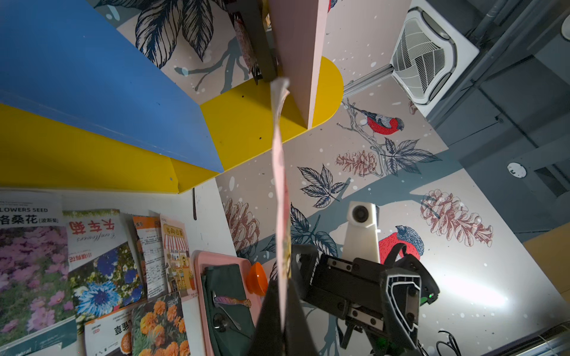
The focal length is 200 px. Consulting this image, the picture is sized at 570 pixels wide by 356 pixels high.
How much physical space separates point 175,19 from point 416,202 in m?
0.956

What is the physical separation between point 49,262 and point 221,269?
41.3cm

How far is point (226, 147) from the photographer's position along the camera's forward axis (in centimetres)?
56.2

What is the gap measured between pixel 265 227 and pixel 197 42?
65.9cm

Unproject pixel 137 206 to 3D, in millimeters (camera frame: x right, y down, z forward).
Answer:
(-291, 63, 404)

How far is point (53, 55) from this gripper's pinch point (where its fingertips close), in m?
0.282

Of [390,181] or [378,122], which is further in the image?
[378,122]

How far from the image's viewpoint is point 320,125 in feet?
3.094

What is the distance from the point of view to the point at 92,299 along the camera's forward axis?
0.264 meters

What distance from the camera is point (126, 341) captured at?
28.5 centimetres

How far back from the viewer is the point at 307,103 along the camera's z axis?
1.364ft

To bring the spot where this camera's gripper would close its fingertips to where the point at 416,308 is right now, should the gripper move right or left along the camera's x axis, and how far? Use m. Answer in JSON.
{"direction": "right", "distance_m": 0.133}

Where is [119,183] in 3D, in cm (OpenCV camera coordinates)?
(-30.4, 1.8, 37.7)

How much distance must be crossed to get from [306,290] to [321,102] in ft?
1.458

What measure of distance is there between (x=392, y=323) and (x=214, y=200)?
27.84 inches

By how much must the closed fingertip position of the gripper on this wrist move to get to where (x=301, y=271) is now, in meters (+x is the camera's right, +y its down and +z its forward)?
(0.026, 0.069, 0.169)

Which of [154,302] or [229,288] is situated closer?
[154,302]

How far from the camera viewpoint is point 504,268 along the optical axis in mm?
669

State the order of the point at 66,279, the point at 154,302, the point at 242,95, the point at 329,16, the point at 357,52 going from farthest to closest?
the point at 357,52 → the point at 329,16 → the point at 242,95 → the point at 154,302 → the point at 66,279

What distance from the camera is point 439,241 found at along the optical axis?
728 millimetres

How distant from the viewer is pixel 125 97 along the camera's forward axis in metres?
0.267

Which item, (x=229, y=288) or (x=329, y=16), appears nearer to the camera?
(x=229, y=288)

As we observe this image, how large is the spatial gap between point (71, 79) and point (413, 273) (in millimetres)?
388

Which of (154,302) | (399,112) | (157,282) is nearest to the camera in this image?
(154,302)

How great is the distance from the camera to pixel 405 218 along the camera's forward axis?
2.529ft

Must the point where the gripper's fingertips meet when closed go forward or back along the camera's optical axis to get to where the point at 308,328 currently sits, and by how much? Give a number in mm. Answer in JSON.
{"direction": "back", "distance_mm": 29}

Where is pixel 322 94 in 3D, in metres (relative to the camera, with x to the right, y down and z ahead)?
(0.112, -0.206, 0.553)
